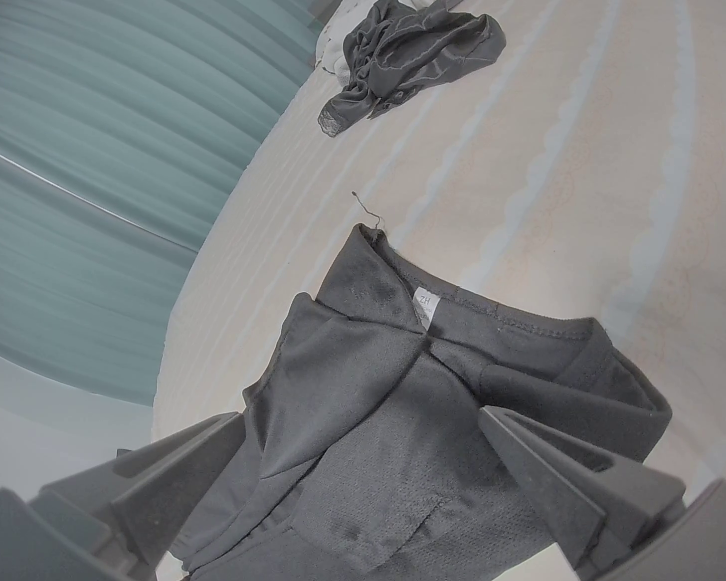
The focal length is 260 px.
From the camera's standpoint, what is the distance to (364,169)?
0.931 ft

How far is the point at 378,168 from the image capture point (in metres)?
0.265

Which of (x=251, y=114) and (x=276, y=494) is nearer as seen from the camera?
(x=276, y=494)

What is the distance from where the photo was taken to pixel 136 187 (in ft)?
3.646

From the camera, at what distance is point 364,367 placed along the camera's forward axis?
164 millimetres

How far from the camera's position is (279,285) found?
0.328 m

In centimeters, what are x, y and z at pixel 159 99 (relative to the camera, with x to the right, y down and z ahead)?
(-108.9, -102.3, 94.4)

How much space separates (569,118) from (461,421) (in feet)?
0.663

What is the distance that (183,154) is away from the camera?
1.167 metres

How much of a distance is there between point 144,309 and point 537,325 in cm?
213.6

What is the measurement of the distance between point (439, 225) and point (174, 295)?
1940 mm

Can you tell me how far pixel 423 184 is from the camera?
20.7 cm

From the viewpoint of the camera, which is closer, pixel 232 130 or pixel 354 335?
pixel 354 335

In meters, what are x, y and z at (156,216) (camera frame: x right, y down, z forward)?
(-1.234, -0.443, 1.251)

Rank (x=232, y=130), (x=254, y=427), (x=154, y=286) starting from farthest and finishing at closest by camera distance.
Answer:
(x=154, y=286) → (x=232, y=130) → (x=254, y=427)

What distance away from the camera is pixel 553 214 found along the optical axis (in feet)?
0.406

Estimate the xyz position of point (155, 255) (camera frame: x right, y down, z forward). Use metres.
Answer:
(-1.322, -0.222, 1.355)

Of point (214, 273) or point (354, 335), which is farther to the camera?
point (214, 273)

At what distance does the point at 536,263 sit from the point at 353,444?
0.151 metres

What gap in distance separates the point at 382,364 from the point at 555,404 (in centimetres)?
9.5

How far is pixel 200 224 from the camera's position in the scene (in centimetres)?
140.8

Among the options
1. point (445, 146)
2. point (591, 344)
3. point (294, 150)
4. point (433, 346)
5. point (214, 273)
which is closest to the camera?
point (591, 344)

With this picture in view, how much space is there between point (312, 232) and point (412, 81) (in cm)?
22.6
